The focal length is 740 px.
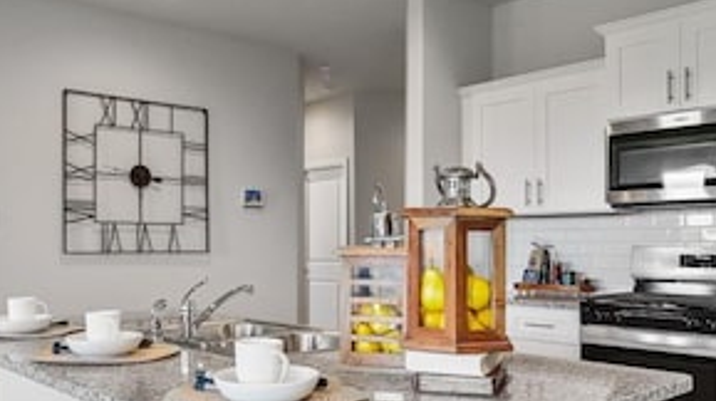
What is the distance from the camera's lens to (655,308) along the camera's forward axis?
130 inches

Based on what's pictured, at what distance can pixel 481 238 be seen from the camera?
4.62ft

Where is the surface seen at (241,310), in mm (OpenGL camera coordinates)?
(-873, -824, -5440)

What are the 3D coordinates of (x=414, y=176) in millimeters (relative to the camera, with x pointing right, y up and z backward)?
(331, 135, -4423)

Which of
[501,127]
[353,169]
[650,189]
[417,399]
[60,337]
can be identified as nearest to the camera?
[417,399]

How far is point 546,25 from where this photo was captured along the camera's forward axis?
180 inches

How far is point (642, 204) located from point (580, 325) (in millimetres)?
688

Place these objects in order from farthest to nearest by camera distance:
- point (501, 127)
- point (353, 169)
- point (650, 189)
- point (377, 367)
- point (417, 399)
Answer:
1. point (353, 169)
2. point (501, 127)
3. point (650, 189)
4. point (377, 367)
5. point (417, 399)

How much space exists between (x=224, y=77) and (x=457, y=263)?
4.34 meters

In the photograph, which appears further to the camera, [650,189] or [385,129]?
[385,129]

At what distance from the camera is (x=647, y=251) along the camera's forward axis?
12.8 ft

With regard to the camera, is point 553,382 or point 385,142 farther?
point 385,142

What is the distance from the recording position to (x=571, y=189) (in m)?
4.06

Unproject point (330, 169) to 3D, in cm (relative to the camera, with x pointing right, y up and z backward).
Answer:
(-31, 33, -807)

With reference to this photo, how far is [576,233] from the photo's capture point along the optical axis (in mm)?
4299

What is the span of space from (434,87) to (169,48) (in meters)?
1.91

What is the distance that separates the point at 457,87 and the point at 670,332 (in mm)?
1984

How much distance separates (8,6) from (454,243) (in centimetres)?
398

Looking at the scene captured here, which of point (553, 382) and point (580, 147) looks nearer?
point (553, 382)

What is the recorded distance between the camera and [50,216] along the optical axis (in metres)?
4.48

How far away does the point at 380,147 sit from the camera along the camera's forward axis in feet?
26.1

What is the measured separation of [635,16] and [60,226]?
3.54 m

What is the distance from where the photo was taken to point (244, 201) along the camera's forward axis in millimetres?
5441
